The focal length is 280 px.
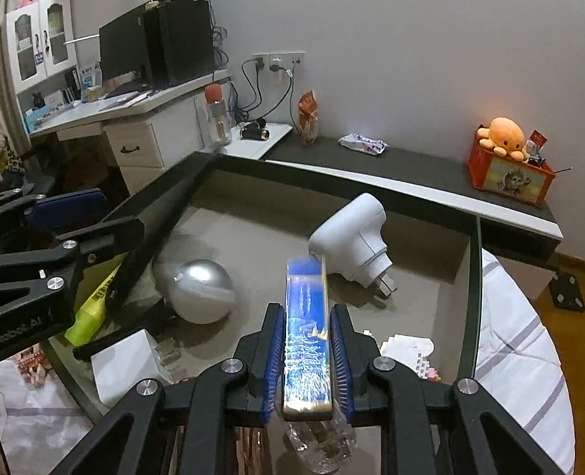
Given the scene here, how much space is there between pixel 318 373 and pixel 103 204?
0.165 m

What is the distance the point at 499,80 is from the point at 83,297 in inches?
50.03

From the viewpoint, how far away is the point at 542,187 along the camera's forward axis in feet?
2.339

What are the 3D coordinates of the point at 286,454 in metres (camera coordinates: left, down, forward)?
(0.005, 0.118, 0.119)

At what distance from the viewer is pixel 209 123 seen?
1.042 meters

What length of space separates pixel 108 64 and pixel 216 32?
2.266 ft

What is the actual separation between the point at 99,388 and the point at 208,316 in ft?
0.297

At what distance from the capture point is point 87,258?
0.331 ft

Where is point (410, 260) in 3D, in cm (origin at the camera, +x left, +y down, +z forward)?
(-9.5, 1.8, 21.4)

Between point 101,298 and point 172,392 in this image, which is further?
point 101,298

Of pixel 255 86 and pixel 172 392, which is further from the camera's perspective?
pixel 255 86

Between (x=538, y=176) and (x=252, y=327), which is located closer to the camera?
(x=252, y=327)

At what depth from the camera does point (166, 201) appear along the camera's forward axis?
25.9 cm

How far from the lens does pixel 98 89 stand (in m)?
1.294

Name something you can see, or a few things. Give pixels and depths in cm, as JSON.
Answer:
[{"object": "silver ball", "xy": [204, 290], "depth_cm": 15.8}, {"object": "white plug adapter", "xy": [351, 236], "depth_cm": 18.1}, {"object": "striped cloth", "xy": [515, 340], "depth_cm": 15.1}]

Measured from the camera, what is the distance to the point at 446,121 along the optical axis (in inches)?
36.62

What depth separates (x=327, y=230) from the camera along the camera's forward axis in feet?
0.614

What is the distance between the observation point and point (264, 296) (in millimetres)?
203
